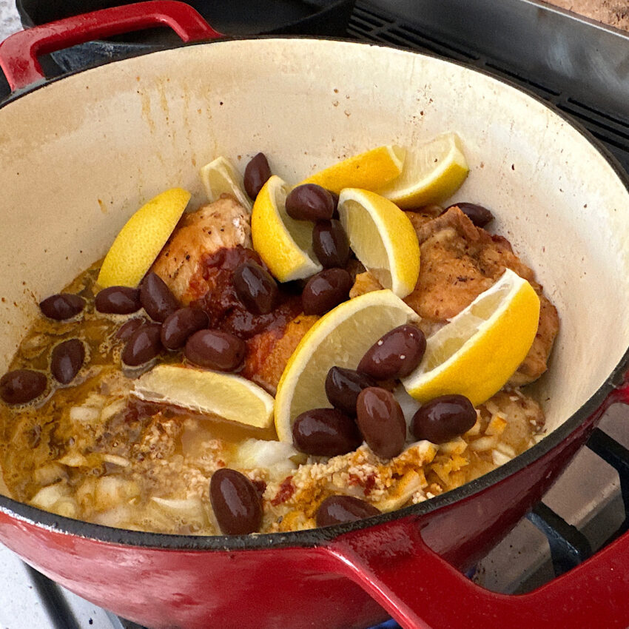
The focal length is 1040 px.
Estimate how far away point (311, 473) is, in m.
0.37
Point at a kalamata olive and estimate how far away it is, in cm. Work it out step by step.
Location: (381, 422)
Edge pixels: (368, 387), (393, 456)
Size in the image = sqrt((393 - 368)**2 + (456 - 387)**2) = 73 px
Actual size ~ 2.5 cm
Depth = focal length * actual size / size in the image = 1040 * 2.5 / 73 = 35.6 cm
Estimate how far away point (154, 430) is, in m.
0.41
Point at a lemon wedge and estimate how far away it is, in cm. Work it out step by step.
Location: (333, 351)
Edge pixels: (275, 429), (391, 291)
Size in the image = sqrt((391 - 275)**2 + (429 - 291)**2) = 180 px
Actual size ~ 6.9 cm
Depth = focal length * actual size / size in the image = 1040 * 6.9 / 180 = 39.9 cm
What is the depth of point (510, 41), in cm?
50.4
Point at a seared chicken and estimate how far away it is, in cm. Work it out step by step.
Location: (467, 278)
Edge pixels: (406, 214), (551, 345)
Size in the image = sqrt((551 - 406)**2 + (345 - 214)**2) = 195 px
Actual size ~ 8.0 cm
Depth = focal length * actual size / size in the image = 1040 * 8.0 / 195 = 42.7 cm
